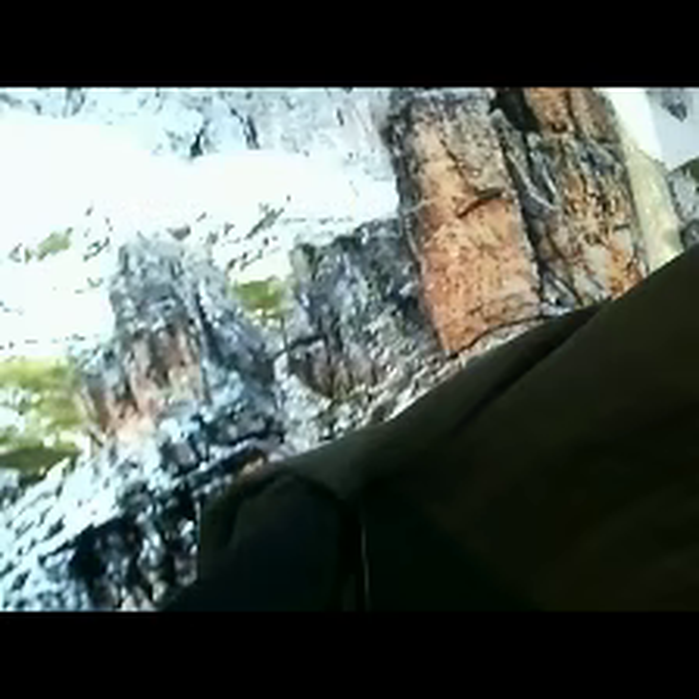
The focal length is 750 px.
Euclidean the point at (366, 235)–the point at (335, 185) (meters): 0.028
sensor-to-point at (366, 235) distance (meters): 0.357
estimated 3D distance, the point at (513, 248) to the point at (351, 298) (meters): 0.094
real distance the point at (273, 223) to the point at (263, 120) (meters): 0.049
lens-to-point at (273, 223) distance (meters): 0.343
